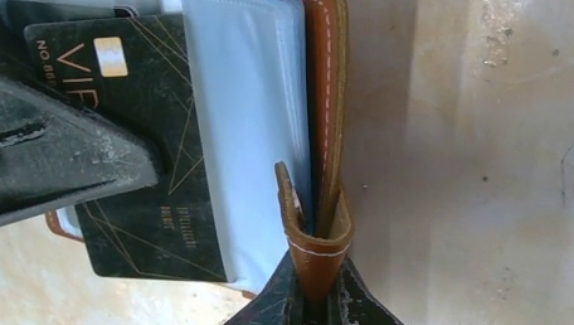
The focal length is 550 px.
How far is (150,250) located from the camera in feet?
0.591

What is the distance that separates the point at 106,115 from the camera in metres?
0.167

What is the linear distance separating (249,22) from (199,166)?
4.7 cm

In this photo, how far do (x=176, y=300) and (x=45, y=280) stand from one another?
0.281 feet

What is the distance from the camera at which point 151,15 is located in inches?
6.01

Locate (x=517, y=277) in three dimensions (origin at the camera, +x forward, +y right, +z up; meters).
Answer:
(0.133, 0.059, -0.029)

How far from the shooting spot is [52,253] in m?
0.251

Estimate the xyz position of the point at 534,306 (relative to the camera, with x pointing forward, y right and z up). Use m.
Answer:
(0.134, 0.064, -0.037)

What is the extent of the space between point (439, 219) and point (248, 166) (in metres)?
0.055

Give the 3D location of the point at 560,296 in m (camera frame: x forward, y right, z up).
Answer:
(0.129, 0.068, -0.033)

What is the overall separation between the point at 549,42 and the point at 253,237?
97 mm

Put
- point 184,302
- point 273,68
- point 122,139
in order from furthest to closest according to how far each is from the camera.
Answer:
point 184,302 > point 122,139 > point 273,68

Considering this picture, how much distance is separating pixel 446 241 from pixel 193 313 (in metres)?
0.112

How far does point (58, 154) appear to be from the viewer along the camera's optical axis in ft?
0.546

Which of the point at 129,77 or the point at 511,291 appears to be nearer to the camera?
the point at 511,291

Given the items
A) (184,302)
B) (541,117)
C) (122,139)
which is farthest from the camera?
(184,302)

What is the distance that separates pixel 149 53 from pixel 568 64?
4.27 inches

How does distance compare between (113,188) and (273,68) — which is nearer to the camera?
(273,68)

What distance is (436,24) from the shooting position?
124 millimetres

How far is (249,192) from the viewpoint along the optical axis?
0.159 m

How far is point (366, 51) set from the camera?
13.5cm

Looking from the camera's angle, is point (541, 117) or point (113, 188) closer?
point (541, 117)

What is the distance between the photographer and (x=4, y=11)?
0.184 m
